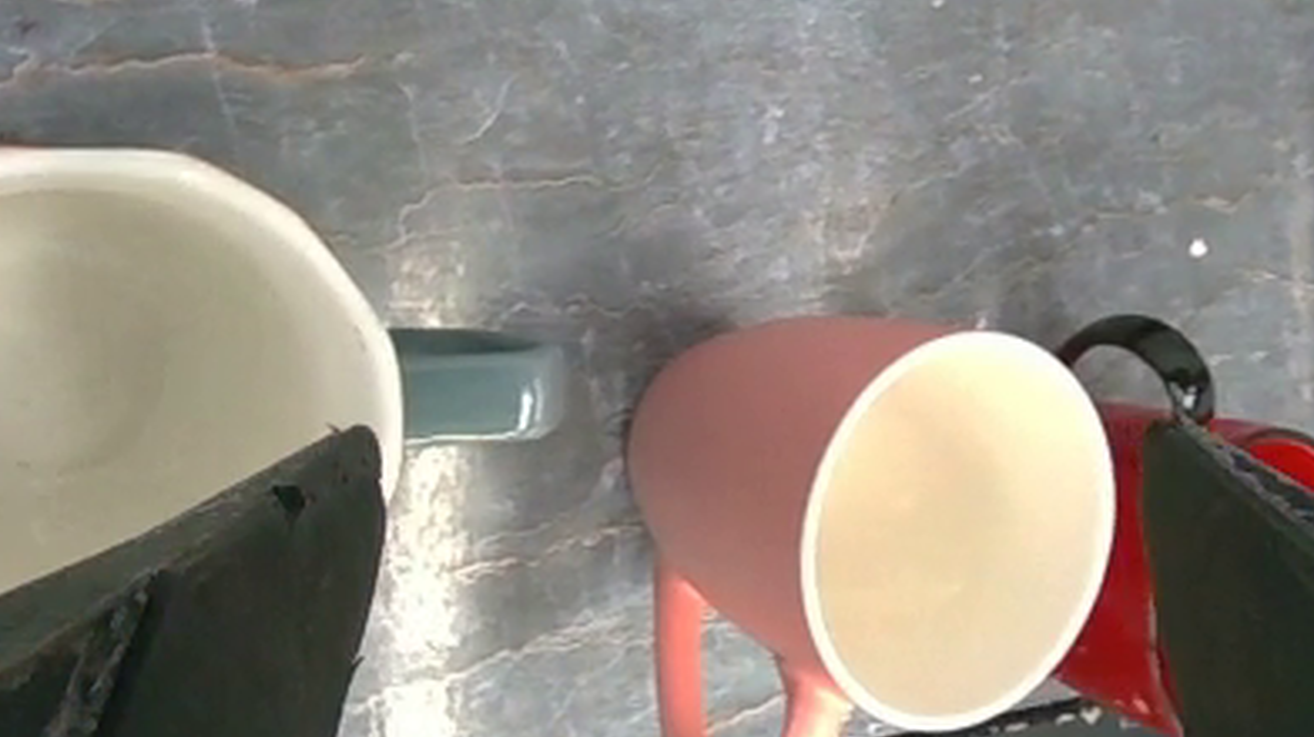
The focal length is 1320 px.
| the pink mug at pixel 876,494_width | 10.8 cm |
